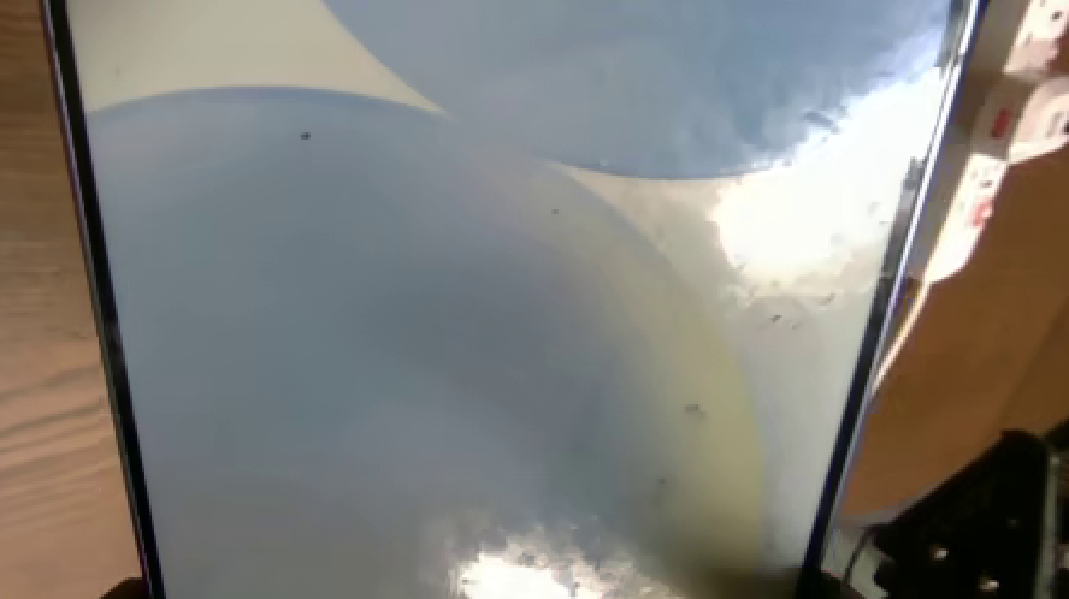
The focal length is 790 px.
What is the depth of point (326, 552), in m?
0.088
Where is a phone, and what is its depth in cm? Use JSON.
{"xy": [501, 157], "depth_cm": 7.2}
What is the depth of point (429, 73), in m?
0.069
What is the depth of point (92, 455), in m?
0.310
